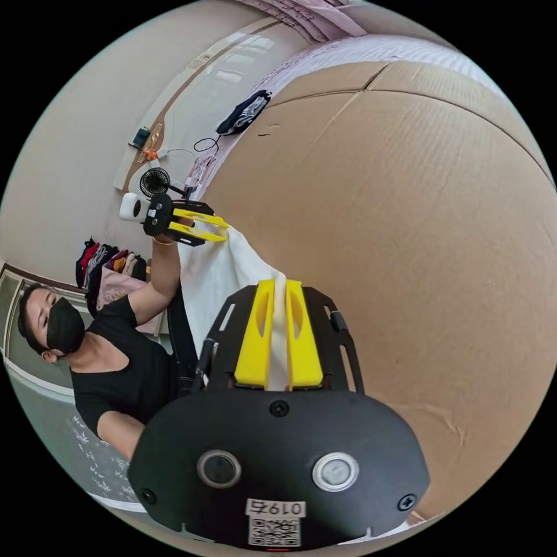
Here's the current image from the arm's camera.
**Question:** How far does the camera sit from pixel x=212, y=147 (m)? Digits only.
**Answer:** 1.183

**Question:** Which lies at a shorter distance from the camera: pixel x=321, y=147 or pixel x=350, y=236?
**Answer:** pixel x=350, y=236

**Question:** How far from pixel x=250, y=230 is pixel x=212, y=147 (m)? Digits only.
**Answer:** 1.436

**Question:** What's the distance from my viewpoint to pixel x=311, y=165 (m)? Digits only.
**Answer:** 0.368

